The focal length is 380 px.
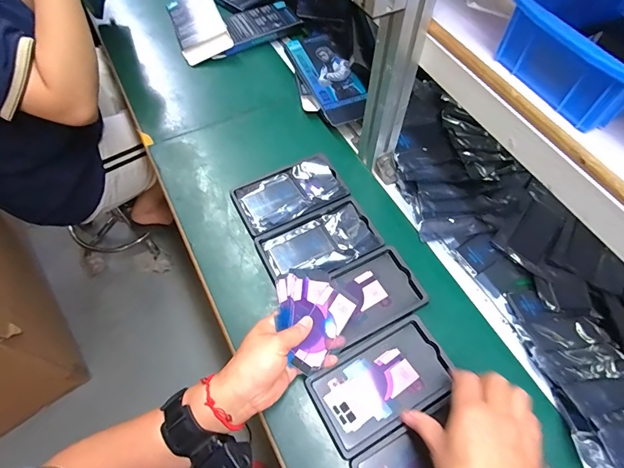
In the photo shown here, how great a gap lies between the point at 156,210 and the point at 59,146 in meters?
0.459

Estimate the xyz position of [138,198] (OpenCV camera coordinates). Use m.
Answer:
(-0.532, -0.109, 1.158)

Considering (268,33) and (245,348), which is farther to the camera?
(268,33)

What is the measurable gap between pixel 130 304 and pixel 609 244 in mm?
1241

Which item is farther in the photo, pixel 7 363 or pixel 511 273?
pixel 7 363

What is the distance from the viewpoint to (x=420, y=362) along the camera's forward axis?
1.511 feet

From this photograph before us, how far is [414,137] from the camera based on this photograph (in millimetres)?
592

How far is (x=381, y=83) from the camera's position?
46.8 centimetres

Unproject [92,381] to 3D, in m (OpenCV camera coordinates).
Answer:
(-0.648, 0.435, 1.118)

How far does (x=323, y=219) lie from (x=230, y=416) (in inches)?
11.13

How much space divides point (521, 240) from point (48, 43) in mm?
727

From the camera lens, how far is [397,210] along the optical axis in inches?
22.47

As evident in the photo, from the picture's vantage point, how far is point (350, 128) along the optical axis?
624 millimetres

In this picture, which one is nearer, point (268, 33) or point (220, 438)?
point (220, 438)

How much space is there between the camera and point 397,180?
1.901 ft

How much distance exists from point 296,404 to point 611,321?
405 millimetres

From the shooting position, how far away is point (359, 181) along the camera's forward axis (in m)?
0.620

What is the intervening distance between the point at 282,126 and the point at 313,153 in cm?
7.8

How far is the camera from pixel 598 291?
0.491 m

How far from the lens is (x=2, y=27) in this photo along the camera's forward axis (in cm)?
53.1

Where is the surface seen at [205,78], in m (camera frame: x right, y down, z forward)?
(-0.198, -0.289, 0.702)

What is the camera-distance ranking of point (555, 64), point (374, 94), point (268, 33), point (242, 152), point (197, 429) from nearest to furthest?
point (555, 64) < point (197, 429) < point (374, 94) < point (242, 152) < point (268, 33)

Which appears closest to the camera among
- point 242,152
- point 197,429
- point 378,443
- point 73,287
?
point 197,429
